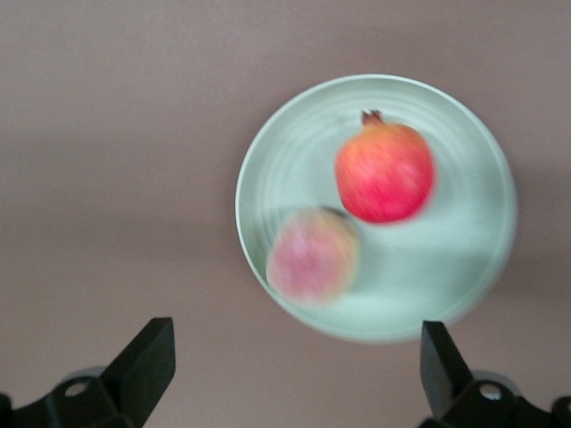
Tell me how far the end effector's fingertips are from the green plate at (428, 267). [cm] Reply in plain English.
The gap from the gripper tips to the green plate is around 22.9 centimeters.
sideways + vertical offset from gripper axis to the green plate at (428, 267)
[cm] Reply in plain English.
The alignment correction needed for the green plate at (428, 267) in the gripper's frame is 10.0 centimeters right and 4.3 centimeters down.
